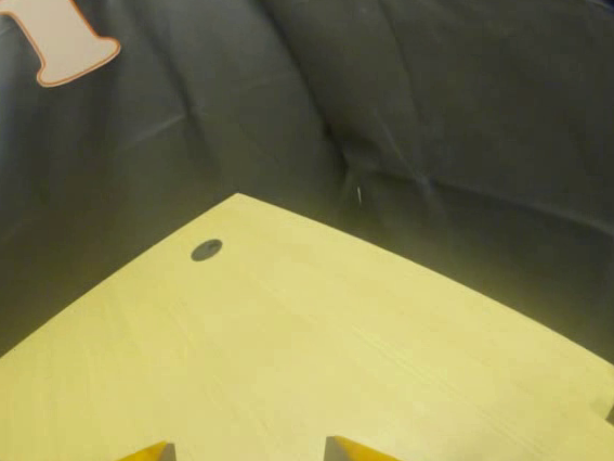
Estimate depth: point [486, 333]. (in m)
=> 0.263 m, roughly.
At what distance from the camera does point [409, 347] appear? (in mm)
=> 272 mm.
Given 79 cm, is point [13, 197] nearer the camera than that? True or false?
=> true
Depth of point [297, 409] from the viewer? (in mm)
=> 240 mm.
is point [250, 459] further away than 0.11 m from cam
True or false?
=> true
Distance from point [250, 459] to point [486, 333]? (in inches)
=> 8.7 in
